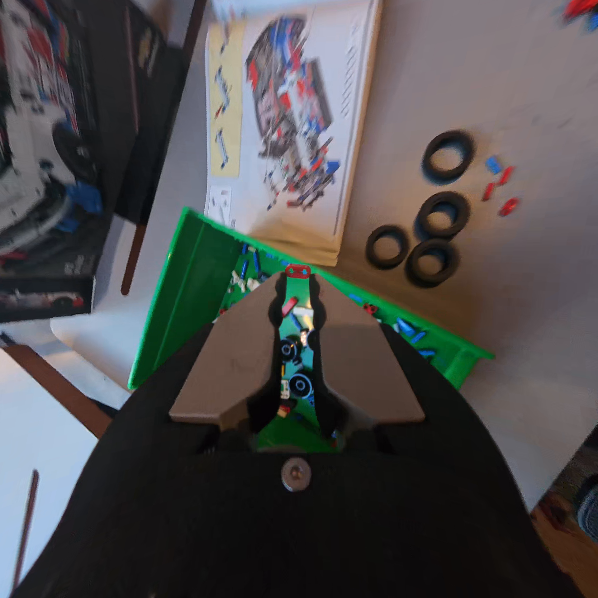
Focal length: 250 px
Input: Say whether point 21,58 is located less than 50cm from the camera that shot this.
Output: yes
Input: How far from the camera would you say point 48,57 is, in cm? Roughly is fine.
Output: 28cm
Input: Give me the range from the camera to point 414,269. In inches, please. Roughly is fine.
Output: 10in
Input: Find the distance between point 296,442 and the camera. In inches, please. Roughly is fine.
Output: 12in
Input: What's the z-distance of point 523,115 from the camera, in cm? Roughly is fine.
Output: 23cm
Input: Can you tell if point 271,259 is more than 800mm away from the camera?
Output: no
